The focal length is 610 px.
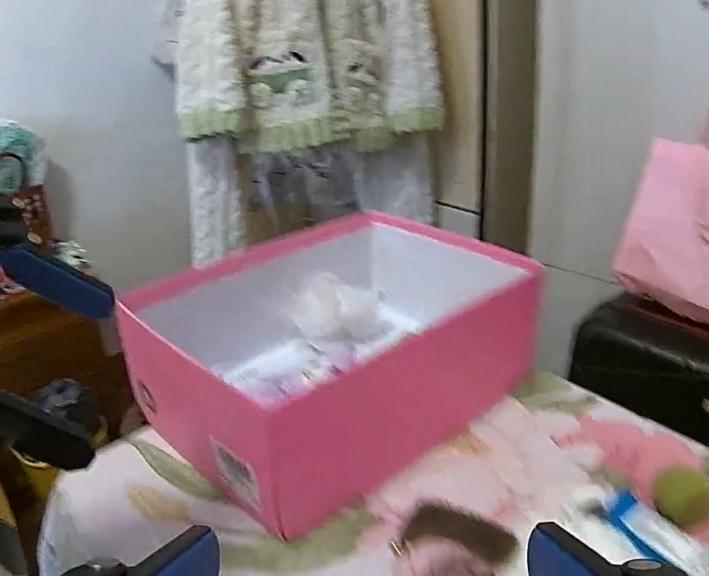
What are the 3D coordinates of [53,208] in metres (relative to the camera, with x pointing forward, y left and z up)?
(1.486, 0.793, 0.238)

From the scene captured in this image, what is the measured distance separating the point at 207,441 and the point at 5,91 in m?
1.353

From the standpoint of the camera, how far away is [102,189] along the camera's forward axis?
1569mm

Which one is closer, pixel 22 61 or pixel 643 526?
pixel 643 526

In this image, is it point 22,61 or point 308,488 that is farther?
point 22,61

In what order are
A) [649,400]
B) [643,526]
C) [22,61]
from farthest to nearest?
[22,61]
[649,400]
[643,526]

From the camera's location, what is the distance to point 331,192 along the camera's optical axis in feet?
5.413

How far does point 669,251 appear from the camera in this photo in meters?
0.873

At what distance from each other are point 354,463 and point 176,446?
14.6cm

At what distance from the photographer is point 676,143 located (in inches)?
35.00

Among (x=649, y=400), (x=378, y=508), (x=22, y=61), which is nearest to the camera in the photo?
(x=378, y=508)

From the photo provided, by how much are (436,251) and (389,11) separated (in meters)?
0.818

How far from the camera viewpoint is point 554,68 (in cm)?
104.2

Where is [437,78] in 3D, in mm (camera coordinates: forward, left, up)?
(1231, -169, 444)

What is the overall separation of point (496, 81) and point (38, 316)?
3.607ft

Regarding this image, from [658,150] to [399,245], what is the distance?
1.896 ft

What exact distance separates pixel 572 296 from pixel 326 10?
74.3 centimetres

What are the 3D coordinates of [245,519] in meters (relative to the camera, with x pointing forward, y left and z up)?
(0.381, 0.073, -0.151)

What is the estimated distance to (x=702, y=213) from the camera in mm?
843

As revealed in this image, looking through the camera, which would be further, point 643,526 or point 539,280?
point 539,280

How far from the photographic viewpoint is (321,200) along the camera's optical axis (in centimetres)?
170.8

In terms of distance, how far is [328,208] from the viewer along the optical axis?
5.607ft

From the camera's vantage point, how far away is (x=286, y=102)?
3.664ft
